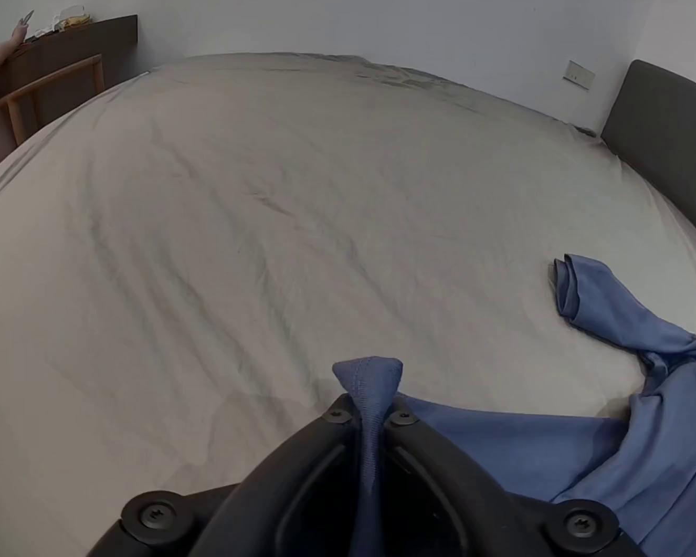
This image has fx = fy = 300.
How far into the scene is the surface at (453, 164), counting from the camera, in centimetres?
37.5 centimetres
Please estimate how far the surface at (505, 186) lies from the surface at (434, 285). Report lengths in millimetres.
245 millimetres
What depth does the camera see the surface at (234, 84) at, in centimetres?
55.7 centimetres
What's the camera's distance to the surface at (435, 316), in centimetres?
19.5 centimetres
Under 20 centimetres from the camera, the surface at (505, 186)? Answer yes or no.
no
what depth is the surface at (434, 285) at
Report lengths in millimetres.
214 millimetres
